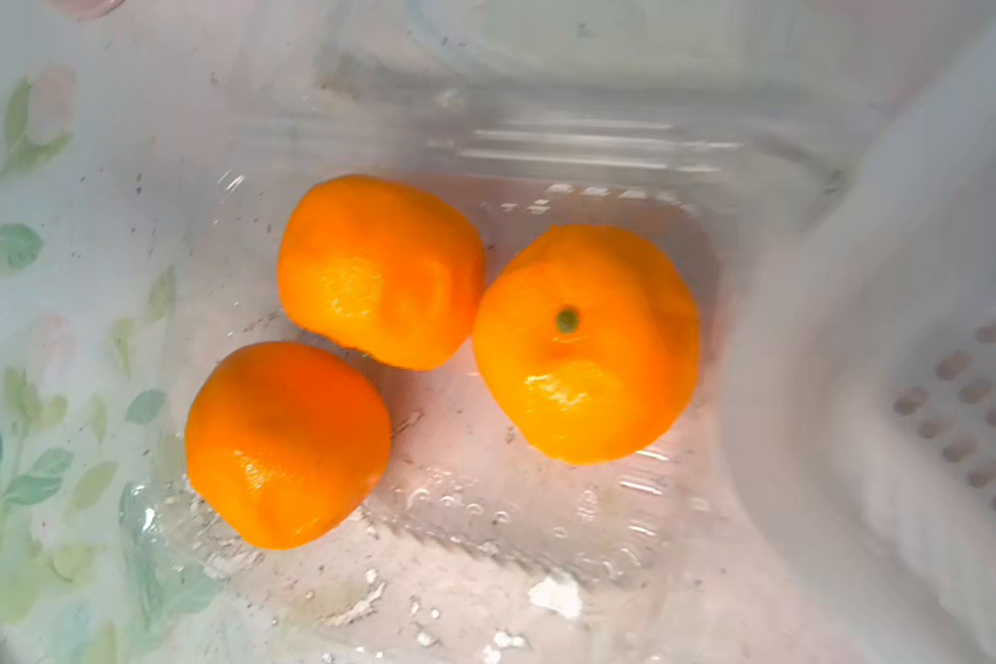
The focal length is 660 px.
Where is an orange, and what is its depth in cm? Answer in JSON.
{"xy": [588, 323], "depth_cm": 20.5}
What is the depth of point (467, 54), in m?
0.291
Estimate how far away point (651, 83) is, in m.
0.262
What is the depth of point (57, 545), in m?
0.351
